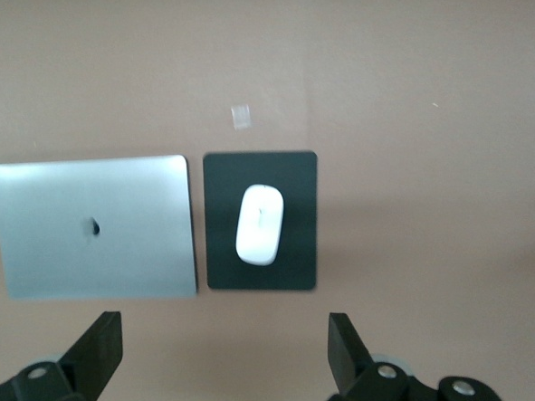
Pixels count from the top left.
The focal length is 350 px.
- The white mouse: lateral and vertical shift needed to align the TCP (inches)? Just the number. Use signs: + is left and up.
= -1.2, 0.5
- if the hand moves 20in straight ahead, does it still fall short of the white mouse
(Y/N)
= N
